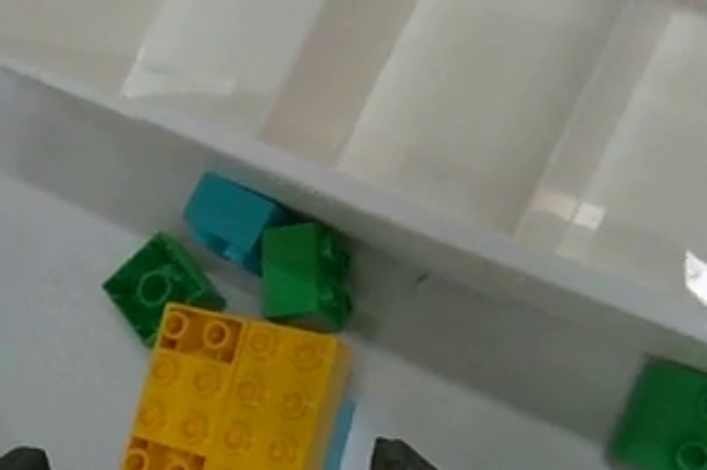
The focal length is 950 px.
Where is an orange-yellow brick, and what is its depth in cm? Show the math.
Location: (240, 396)
Edges: (145, 389), (326, 439)
Span in pixels = √((326 − 145)² + (439 − 389)²) = 188 px
Real span ≈ 6.5 cm
Depth = focal length × real span / span in pixels = 950 × 6.5 / 188 = 32.8 cm
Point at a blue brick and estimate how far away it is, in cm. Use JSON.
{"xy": [228, 217], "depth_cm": 33.3}
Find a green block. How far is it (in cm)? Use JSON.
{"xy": [693, 430], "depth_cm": 27.4}
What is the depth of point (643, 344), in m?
0.290
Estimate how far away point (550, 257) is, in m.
0.226
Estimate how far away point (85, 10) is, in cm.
36.4
